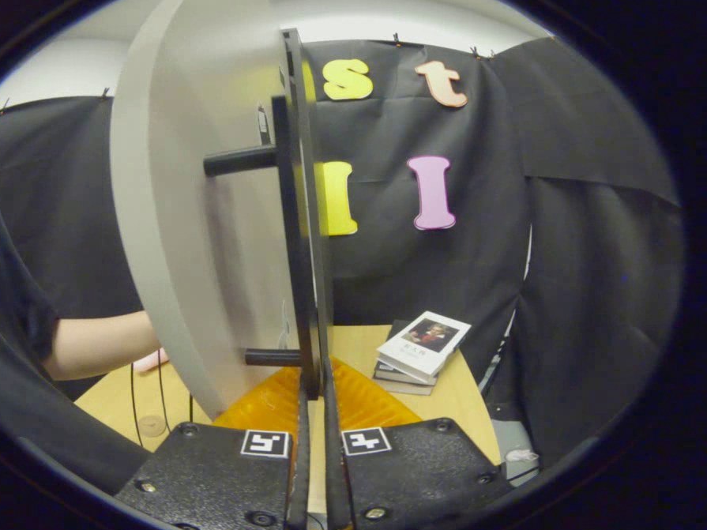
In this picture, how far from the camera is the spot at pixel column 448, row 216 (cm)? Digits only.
90.2
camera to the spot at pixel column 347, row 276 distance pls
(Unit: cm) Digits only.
97.6
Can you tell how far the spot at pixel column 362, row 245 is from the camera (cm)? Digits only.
94.6
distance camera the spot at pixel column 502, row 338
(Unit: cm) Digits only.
104.8
